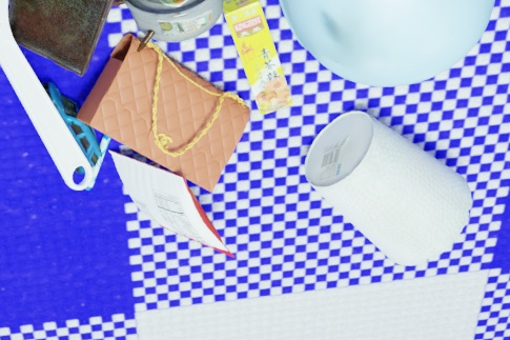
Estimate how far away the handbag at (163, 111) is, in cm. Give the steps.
Endpoints: (99, 75), (235, 150)
Physical span ≈ 17.1 cm
Span in the image = √((235 - 99)² + (150 - 75)²) = 155 px
Focal length ≈ 960 px
Depth = focal length × physical span / span in the image = 960 × 17.1 / 155 = 105.9 cm
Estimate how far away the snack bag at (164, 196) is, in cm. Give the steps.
Endpoints: (110, 152), (232, 256)
Physical span ≈ 18.8 cm
Span in the image = √((232 - 110)² + (256 - 152)²) = 160 px
Depth = focal length × physical span / span in the image = 960 × 18.8 / 160 = 112.8 cm
